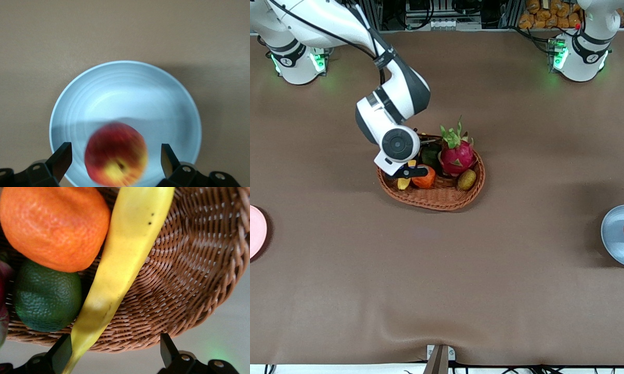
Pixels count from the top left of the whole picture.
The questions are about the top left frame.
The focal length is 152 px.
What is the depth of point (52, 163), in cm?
11.5
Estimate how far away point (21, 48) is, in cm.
21.0
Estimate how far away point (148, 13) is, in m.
0.202
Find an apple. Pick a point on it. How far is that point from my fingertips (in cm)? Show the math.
Where the fingertips would meet: at (116, 152), depth: about 16.4 cm
Apple: at (116, 154), depth: about 15.6 cm
Ahead = object depth - fingertip depth = 15.6 - 16.4 = -0.8 cm
Right of the fingertips: about 0.0 cm
Down from the fingertips: about -0.1 cm
Total distance = sqrt(ahead^2 + right^2 + down^2) = sqrt((-0.8)^2 + 0.0^2 + (-0.1)^2) = 0.8 cm
